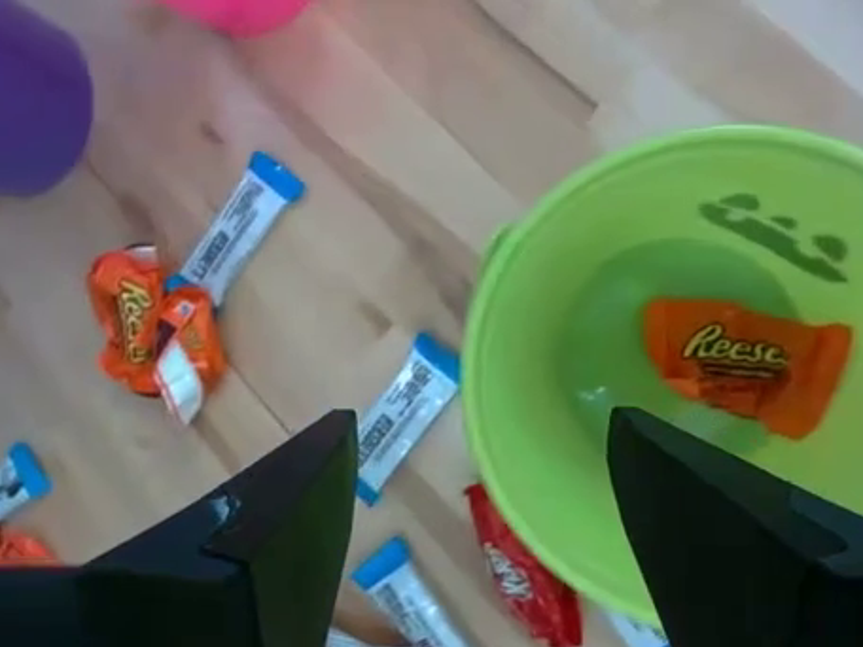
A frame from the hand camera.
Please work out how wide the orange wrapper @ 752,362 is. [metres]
0.04m

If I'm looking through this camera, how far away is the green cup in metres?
0.22m

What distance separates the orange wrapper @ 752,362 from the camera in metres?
0.25m

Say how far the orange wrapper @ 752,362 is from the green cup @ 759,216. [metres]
0.06m

